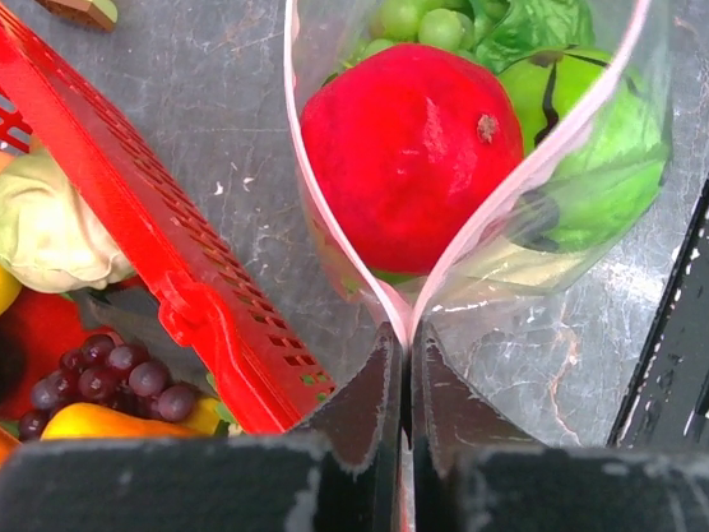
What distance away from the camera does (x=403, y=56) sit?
0.17 metres

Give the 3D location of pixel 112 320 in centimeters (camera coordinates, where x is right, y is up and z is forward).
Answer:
(-16.6, -3.8, 40.3)

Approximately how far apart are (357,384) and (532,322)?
32.4 centimetres

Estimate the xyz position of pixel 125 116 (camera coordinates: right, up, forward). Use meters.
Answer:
(-0.191, 0.126, 0.486)

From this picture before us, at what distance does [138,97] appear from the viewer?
490mm

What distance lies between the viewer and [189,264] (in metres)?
0.22

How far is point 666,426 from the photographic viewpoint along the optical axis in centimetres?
36.6

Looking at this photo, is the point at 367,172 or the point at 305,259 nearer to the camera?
the point at 367,172

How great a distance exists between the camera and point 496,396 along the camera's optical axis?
0.39 meters

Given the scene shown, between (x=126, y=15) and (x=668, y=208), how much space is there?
1.581 ft

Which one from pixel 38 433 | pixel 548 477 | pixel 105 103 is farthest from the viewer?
pixel 105 103

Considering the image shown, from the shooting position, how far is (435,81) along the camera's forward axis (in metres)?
0.17

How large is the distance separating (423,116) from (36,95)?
0.16 m

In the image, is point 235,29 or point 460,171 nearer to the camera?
point 460,171

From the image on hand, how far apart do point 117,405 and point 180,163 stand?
204 millimetres

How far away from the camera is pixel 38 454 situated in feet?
0.12

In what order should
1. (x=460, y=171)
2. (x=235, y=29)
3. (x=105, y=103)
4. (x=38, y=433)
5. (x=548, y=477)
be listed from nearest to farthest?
(x=548, y=477) < (x=460, y=171) < (x=38, y=433) < (x=105, y=103) < (x=235, y=29)

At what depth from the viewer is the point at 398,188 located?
0.16 meters

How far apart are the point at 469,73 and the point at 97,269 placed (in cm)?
25.9

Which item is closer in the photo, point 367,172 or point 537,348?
point 367,172

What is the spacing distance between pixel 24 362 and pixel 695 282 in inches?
20.16

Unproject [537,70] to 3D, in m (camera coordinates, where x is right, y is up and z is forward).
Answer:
(0.068, 0.073, 0.199)

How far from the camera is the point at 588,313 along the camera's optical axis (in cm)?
38.8
